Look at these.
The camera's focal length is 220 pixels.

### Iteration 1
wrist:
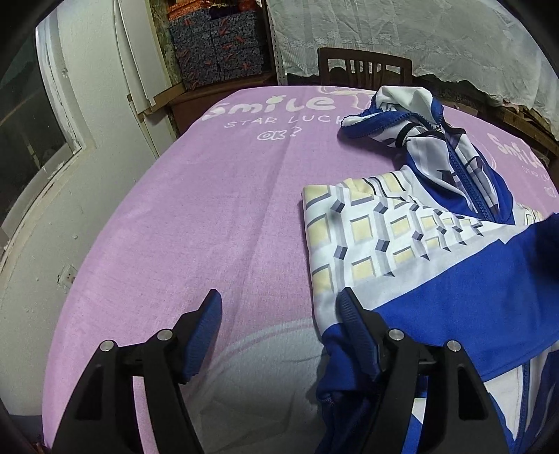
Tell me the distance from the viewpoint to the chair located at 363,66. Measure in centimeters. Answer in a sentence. Along the camera's viewing axis, the chair located at 363,66 is 53.9 centimetres out.
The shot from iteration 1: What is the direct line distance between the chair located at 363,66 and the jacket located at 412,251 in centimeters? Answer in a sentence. The chair located at 363,66 and the jacket located at 412,251 are 76.6 centimetres apart.
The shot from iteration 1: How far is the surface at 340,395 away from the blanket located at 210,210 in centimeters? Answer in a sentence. The 3D distance between the surface at 340,395 and the blanket located at 210,210 comes to 17.5 centimetres.

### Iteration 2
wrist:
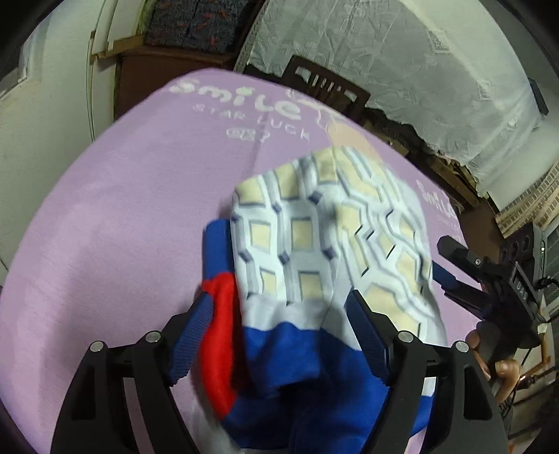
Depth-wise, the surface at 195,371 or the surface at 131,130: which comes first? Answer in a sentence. Of the two, the surface at 195,371 and the surface at 131,130, the one nearest the camera is the surface at 195,371.
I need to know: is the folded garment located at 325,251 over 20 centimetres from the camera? no
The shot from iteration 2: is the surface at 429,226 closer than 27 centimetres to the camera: no
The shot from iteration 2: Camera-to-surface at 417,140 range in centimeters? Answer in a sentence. The depth at the surface at 417,140 is 98.6 centimetres.
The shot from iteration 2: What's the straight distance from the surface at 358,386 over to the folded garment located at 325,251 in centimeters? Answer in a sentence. The estimated distance from the folded garment located at 325,251 to the surface at 358,386 is 8.4 centimetres.
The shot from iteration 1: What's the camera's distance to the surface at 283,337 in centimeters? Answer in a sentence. Along the camera's viewing axis, the surface at 283,337 is 11.5 centimetres out.
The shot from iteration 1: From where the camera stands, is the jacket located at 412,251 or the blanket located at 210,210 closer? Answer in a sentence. Comparing the jacket located at 412,251 with the blanket located at 210,210, the nearer to the camera is the jacket.
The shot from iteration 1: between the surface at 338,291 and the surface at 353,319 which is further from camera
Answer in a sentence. Comparing how far the surface at 338,291 and the surface at 353,319 are from the camera, the farther is the surface at 338,291.
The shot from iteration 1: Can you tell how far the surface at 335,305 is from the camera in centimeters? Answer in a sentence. Measured from the camera, the surface at 335,305 is 11.4 centimetres away.
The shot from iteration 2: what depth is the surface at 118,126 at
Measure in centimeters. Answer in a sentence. The surface at 118,126 lies at roughly 17.8 centimetres from the camera.
